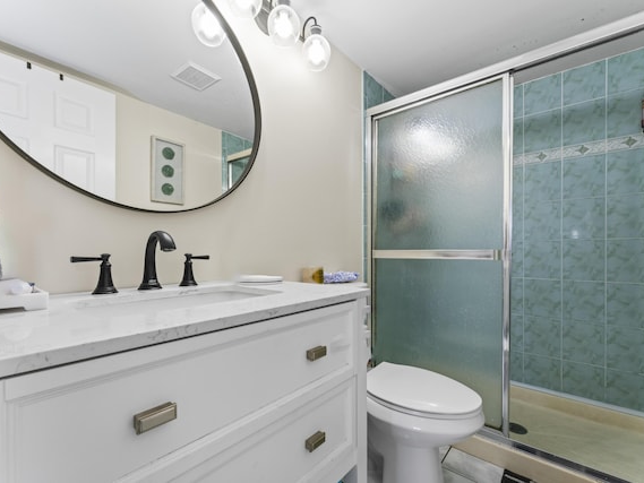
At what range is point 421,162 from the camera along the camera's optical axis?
1.77m

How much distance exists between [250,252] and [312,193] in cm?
49

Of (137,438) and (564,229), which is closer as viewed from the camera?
(137,438)

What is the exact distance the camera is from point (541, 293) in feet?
6.80

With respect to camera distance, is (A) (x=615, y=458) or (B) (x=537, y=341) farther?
(B) (x=537, y=341)

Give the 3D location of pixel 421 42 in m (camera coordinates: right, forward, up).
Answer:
(0.55, 1.74, 1.10)

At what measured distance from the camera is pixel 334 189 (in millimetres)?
1761

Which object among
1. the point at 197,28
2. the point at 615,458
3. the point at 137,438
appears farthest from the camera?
the point at 615,458

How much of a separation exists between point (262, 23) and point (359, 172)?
93 centimetres

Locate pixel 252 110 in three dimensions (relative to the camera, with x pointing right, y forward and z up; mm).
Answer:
(-278, 1292, 531)

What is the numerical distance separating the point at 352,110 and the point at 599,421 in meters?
2.31

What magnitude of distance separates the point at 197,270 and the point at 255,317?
0.59 metres

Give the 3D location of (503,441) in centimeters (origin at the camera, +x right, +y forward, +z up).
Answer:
(84, 145, -93)

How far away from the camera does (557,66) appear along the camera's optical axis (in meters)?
1.50

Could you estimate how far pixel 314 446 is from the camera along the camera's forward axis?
0.73 metres

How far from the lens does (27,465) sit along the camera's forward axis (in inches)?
14.3

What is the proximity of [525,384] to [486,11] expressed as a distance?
2.21 m

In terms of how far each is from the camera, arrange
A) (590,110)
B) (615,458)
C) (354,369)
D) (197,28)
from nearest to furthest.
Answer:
(354,369) < (197,28) < (615,458) < (590,110)

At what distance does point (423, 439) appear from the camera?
3.64ft

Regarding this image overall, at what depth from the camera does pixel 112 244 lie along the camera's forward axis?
3.04 feet

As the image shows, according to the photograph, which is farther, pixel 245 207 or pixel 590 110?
pixel 590 110

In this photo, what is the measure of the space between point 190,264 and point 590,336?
2315 millimetres

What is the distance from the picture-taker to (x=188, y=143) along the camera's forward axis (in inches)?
43.1
